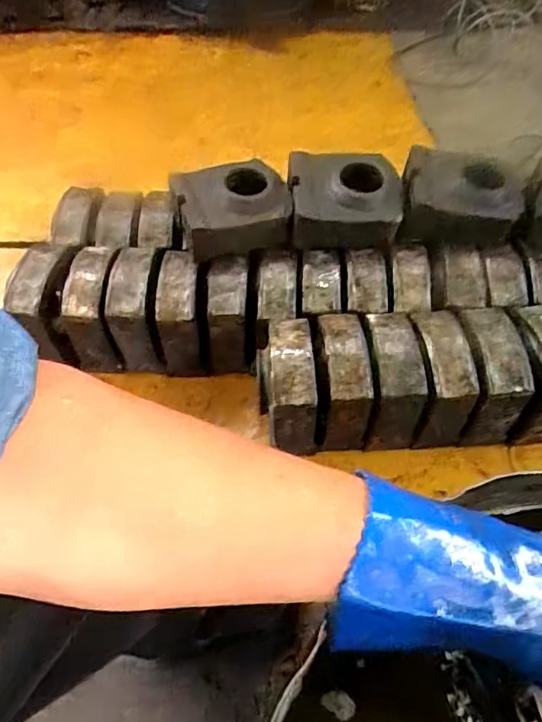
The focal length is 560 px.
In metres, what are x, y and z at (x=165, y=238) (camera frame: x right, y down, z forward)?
(-0.191, -0.221, 1.005)

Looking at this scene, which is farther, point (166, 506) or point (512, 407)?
point (512, 407)

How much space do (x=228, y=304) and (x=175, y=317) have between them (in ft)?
0.30

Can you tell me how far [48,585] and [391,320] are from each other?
0.71 meters

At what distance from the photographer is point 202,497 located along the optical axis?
0.771 ft

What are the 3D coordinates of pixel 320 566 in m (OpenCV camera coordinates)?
(0.023, 0.095, 0.257)

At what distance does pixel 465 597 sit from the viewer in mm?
269

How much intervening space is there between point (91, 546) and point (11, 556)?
0.03 meters

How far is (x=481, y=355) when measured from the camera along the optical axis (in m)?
0.81

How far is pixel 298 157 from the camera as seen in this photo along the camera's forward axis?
0.98 metres

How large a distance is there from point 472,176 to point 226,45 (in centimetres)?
107.9

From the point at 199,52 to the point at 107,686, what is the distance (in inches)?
62.99

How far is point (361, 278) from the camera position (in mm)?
920

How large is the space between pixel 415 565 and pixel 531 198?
86.6 centimetres

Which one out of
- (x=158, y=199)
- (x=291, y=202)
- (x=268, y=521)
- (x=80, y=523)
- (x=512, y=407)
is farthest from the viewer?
(x=158, y=199)

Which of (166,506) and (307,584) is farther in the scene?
(307,584)

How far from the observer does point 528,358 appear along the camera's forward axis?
0.81 metres

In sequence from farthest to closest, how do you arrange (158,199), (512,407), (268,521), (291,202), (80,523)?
(158,199) > (291,202) > (512,407) > (268,521) > (80,523)

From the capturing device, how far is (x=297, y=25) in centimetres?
206.6

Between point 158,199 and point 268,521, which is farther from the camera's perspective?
point 158,199

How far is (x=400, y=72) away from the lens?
5.420ft

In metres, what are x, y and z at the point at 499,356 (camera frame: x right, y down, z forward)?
(0.330, -0.007, 0.803)

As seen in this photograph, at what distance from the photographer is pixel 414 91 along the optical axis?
1.57 metres
